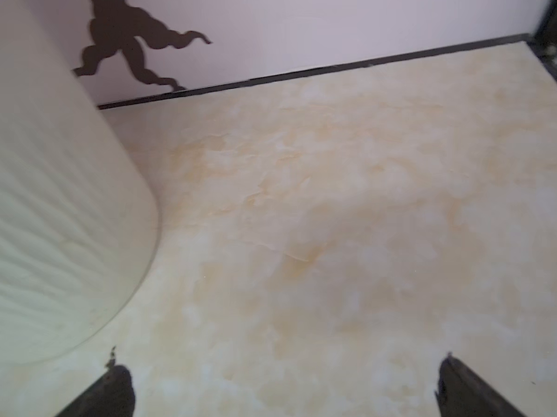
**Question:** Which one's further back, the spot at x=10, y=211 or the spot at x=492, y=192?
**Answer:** spot at x=492, y=192

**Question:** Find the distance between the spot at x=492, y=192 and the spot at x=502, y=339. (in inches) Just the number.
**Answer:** 5.2

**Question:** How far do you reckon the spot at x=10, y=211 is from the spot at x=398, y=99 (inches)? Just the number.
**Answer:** 15.6

